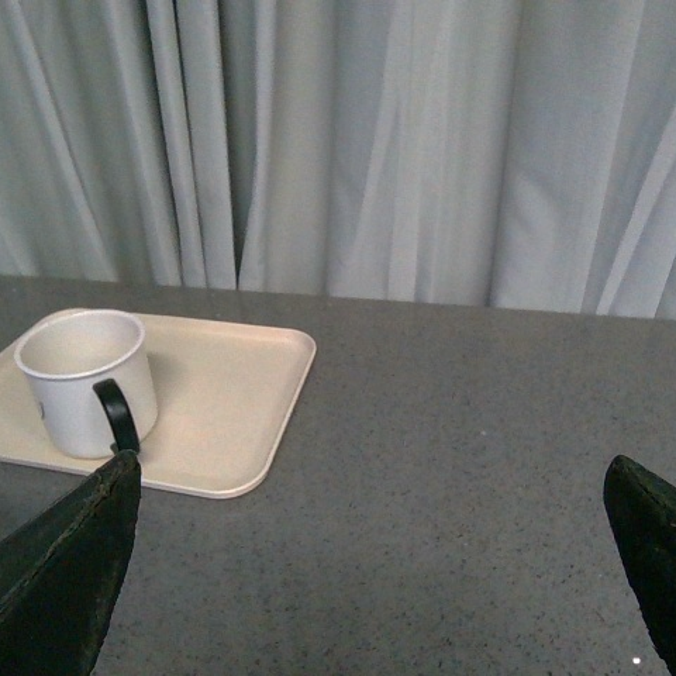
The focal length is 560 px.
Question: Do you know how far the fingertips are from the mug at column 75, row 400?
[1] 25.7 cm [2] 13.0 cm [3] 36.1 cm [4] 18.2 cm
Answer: 3

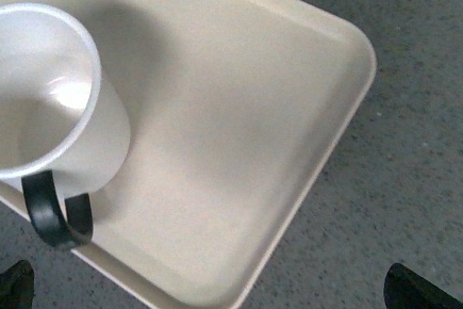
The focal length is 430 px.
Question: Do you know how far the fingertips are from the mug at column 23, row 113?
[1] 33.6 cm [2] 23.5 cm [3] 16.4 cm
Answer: 2

